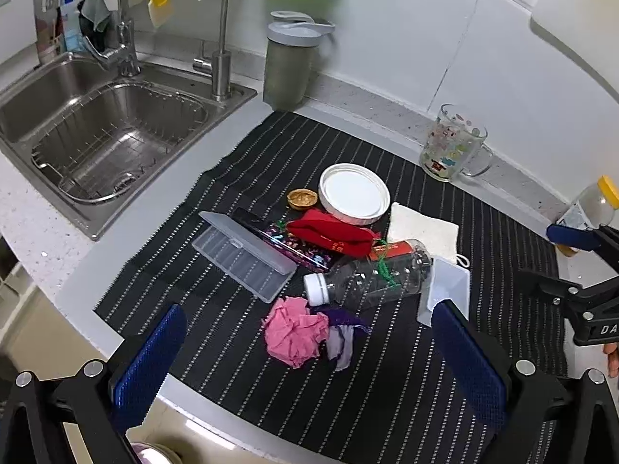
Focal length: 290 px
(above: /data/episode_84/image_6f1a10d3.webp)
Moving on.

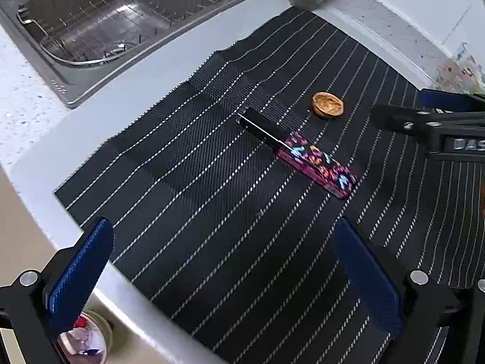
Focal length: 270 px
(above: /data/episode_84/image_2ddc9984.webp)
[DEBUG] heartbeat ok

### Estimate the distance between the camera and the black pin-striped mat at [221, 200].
Around 22.1cm.

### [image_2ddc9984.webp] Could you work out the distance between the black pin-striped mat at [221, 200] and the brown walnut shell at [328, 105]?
Around 15.0cm.

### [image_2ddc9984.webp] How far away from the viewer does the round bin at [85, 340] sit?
Around 62.4cm.

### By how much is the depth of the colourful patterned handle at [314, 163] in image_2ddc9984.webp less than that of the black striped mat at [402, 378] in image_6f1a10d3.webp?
3.5cm.

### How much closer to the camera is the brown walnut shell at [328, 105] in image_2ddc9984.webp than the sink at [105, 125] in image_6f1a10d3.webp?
25.6cm.

